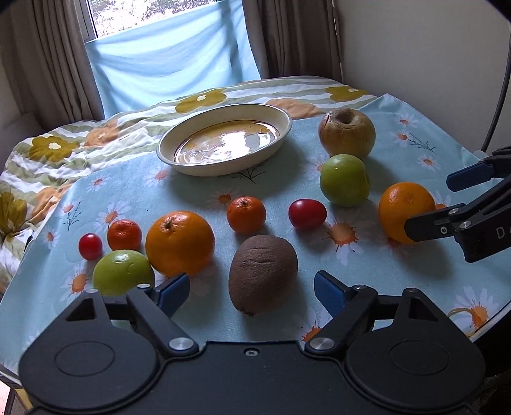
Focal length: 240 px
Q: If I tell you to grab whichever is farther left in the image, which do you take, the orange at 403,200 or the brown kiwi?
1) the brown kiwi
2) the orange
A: 1) the brown kiwi
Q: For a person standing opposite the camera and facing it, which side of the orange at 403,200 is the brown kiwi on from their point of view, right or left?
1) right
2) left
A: 1) right
